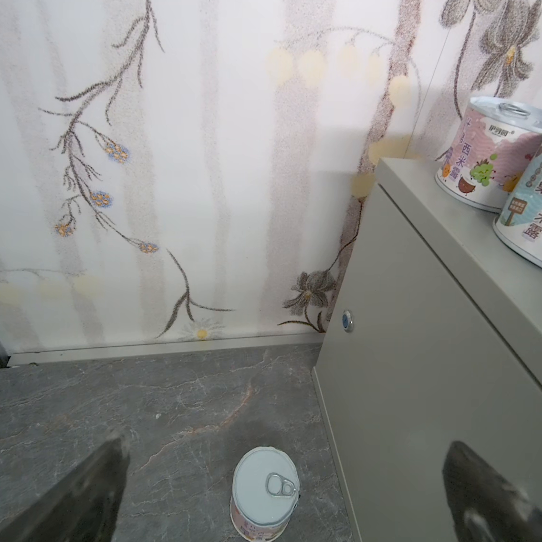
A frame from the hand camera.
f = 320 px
Lining up with the wall covering at (134, 145) — what's the left/right and up/down move for the gripper (cm)? left 16.6 cm; up 4.3 cm
Distance the end effector must still advance to come level with the smooth white lid at (265, 508) (cm)? approximately 13.5 cm
How far laterally do the gripper fingers have to travel to be aligned with the smooth white lid at (265, 508) (cm)? left 1.7 cm
Vertical offset of the smooth white lid at (265, 508) w.r.t. gripper axis, gripper frame. (Unit: cm) down 27.5 cm
